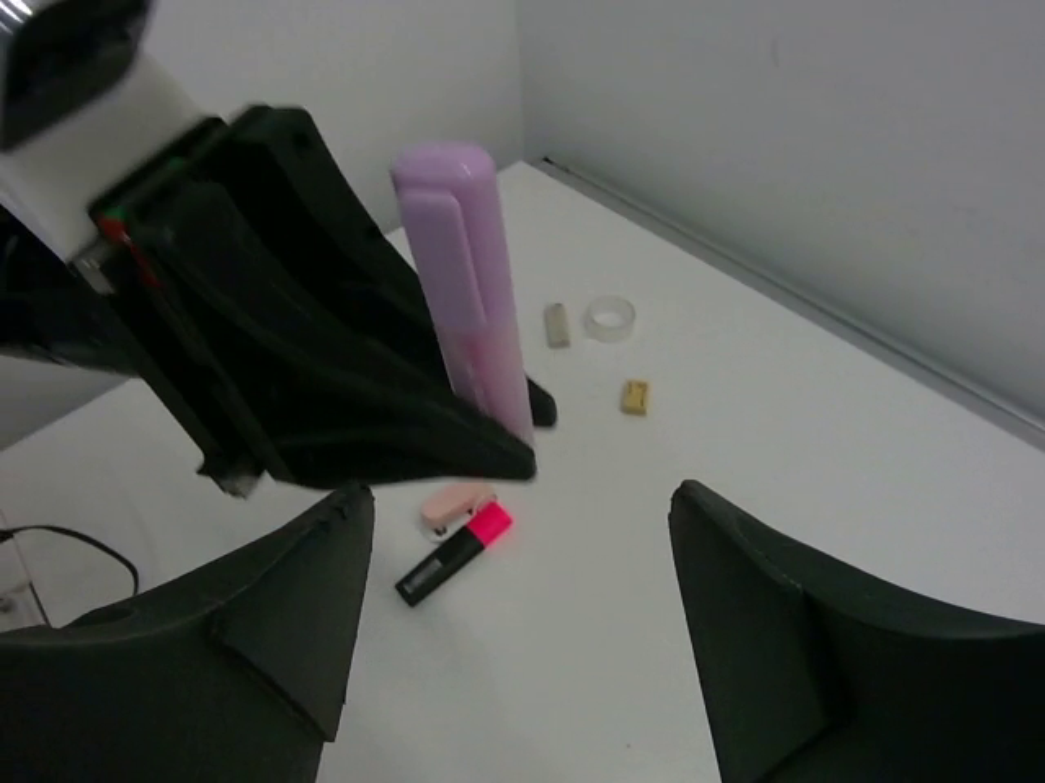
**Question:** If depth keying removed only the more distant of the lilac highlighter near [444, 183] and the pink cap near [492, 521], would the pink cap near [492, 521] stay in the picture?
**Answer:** no

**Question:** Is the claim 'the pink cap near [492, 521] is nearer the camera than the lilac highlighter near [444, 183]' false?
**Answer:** yes

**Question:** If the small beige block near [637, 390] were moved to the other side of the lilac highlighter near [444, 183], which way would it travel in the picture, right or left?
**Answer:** left

